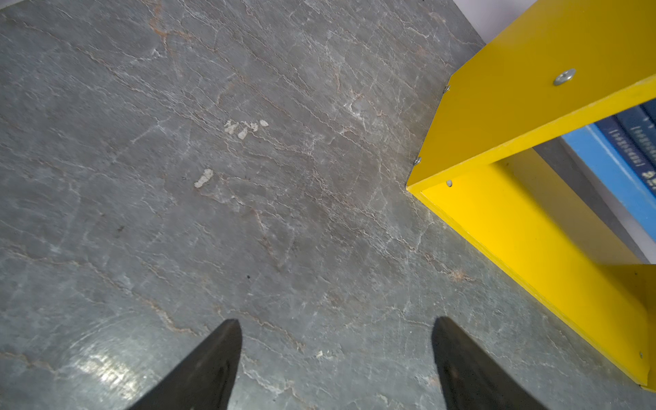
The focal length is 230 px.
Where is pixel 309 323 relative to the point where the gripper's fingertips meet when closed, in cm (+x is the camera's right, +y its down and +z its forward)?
(-1.8, 4.2, 9.5)

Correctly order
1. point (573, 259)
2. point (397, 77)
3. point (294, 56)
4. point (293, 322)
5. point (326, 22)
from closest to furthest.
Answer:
point (293, 322) < point (294, 56) < point (326, 22) < point (397, 77) < point (573, 259)

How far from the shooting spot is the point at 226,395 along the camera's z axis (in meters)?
0.084

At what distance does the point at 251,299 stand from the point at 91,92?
18.2 centimetres

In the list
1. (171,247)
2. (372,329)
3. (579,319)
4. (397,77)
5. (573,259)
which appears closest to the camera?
(171,247)

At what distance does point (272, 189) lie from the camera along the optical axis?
20.1 cm

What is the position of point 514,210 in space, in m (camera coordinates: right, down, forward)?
(0.244, 0.011, 0.309)

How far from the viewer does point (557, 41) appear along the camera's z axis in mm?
177

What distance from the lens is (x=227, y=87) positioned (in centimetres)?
20.5

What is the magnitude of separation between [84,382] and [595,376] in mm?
558

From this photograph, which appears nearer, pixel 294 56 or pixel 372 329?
pixel 372 329

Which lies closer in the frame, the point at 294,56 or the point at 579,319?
the point at 294,56

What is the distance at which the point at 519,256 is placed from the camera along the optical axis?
0.963ft

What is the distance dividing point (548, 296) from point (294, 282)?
13.23 inches

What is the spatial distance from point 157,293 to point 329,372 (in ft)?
0.458

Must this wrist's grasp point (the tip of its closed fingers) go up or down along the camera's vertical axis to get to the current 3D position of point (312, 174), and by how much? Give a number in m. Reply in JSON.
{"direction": "up", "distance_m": 0.075}

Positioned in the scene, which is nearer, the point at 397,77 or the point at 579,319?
the point at 397,77

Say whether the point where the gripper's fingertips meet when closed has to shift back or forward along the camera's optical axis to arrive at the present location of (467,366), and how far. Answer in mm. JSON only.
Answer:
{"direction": "back", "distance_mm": 24}

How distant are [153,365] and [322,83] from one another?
0.259 meters

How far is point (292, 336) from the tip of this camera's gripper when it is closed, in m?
0.105

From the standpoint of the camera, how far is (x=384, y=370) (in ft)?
0.671

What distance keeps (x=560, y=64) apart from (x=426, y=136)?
0.138 metres

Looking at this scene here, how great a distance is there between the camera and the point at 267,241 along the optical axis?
19.0 cm

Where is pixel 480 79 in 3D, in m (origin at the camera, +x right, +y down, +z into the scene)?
(0.160, -0.124, 0.250)

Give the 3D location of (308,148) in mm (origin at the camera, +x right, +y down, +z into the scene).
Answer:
(-23, -48, 223)

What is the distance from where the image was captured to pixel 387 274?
227mm

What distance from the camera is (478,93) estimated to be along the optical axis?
238 mm
